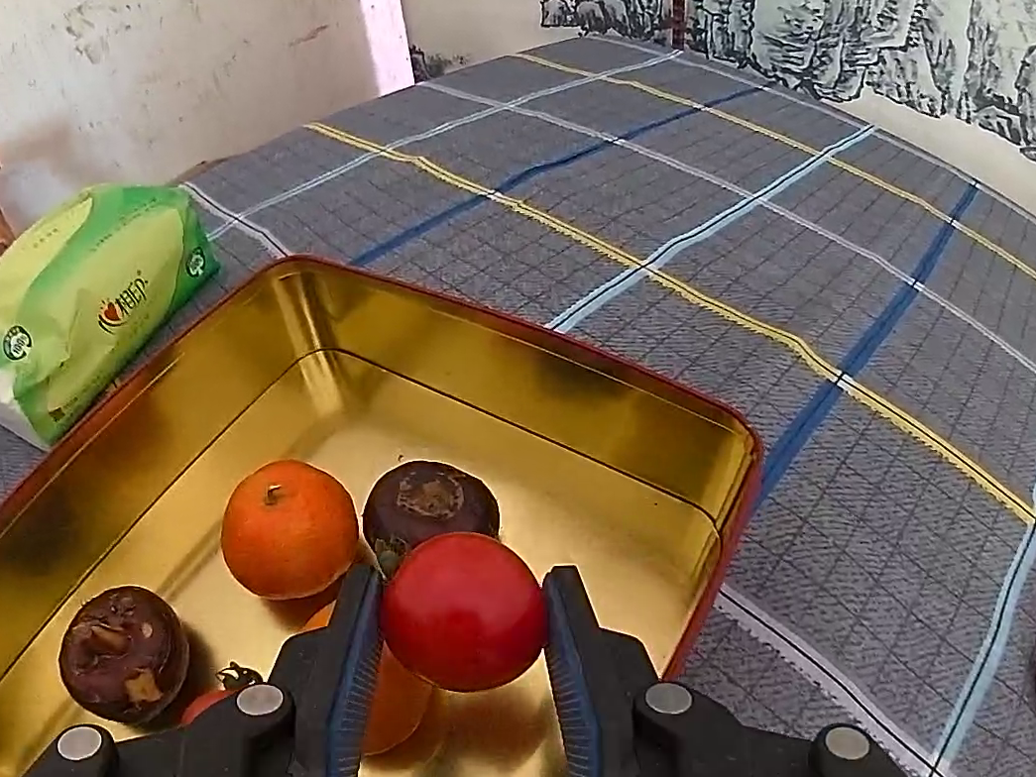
1. In a camera coordinate system whose z axis points into the scene, would the orange @ x=290, y=525 sit at a higher z than the red fruit @ x=461, y=610?
Yes
2. To set a block down between the red fruit @ x=461, y=610 and the orange @ x=290, y=525 in the image, which side of the red fruit @ x=461, y=610 should it go on, right or left?
Left
3. If they were exactly equal in size, which would fill more of the frame: the orange @ x=290, y=525 or the red fruit @ x=461, y=610?
The red fruit
4. If this photo were rotated a quarter turn clockwise, would the red fruit @ x=461, y=610 end up below or above the orange @ x=290, y=525?
Below
